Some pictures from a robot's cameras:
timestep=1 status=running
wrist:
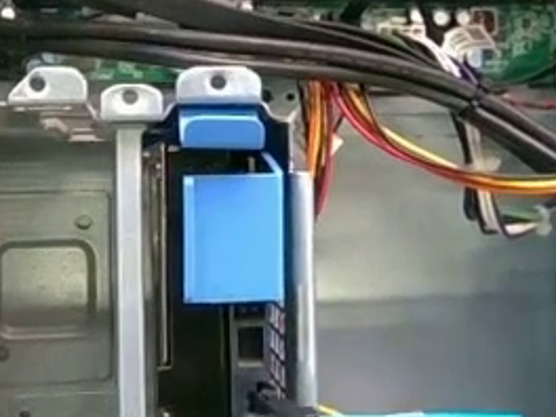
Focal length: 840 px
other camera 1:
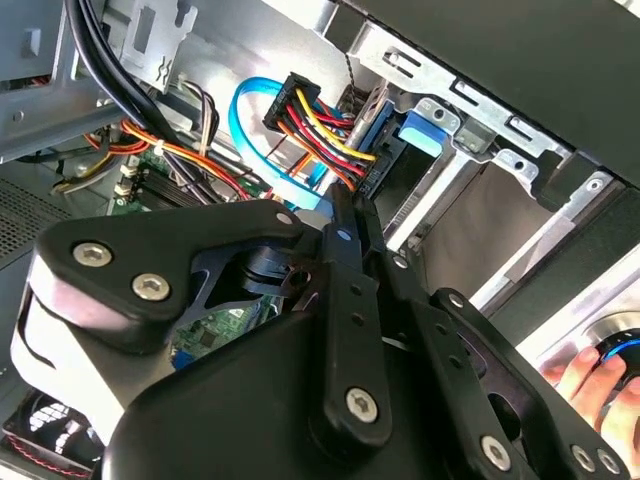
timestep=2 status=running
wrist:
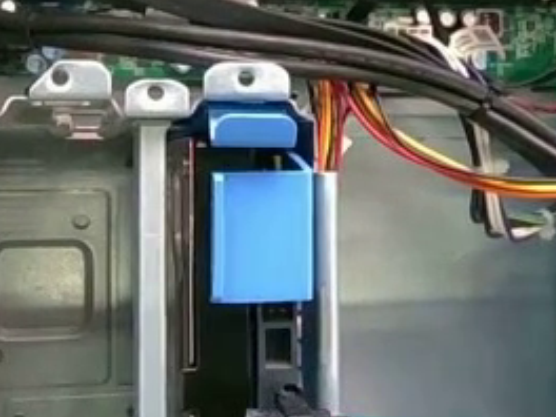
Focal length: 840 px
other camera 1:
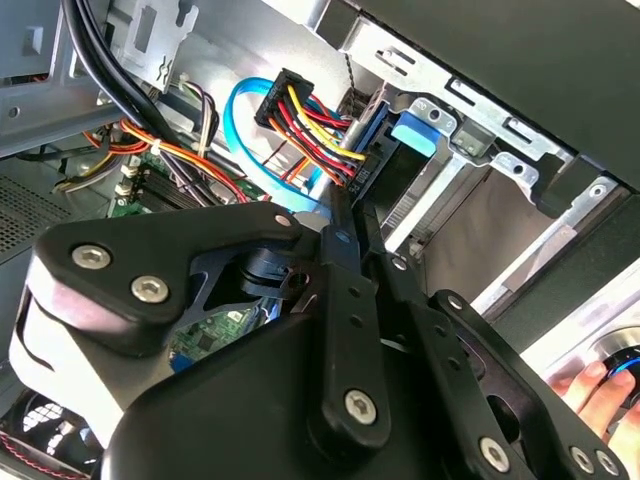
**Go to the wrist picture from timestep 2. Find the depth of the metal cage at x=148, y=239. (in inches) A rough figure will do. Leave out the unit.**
6

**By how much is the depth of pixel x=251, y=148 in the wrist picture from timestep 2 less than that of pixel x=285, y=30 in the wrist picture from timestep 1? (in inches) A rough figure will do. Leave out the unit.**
3

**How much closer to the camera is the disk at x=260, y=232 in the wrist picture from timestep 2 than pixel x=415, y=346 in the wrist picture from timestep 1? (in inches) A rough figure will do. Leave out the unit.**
7

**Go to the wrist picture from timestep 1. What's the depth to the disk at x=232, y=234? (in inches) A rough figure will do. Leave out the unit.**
7

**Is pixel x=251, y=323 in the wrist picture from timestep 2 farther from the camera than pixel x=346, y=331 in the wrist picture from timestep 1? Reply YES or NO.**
NO

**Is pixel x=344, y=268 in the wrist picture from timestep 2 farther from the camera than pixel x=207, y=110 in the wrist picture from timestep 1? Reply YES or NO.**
YES

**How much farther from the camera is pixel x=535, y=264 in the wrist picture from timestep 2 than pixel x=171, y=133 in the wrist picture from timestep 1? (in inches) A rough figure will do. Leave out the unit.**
7

